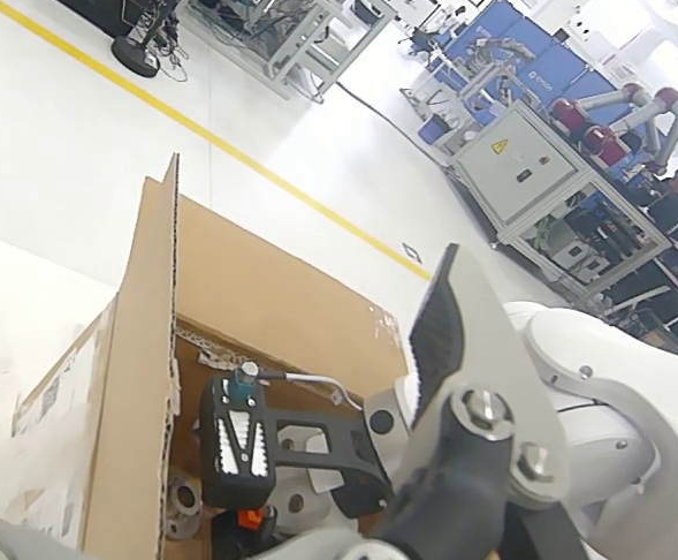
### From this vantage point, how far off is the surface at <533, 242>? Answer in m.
I'd estimate 4.997 m.

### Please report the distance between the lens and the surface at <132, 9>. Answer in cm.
The surface at <132, 9> sits about 234.7 cm away.

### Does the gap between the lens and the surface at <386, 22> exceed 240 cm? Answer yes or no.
yes

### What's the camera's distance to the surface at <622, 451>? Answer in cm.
Maybe 30.4 cm.

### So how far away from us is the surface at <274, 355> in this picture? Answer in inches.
It's 16.7 in away.

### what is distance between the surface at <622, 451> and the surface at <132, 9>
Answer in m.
About 2.671 m apart.

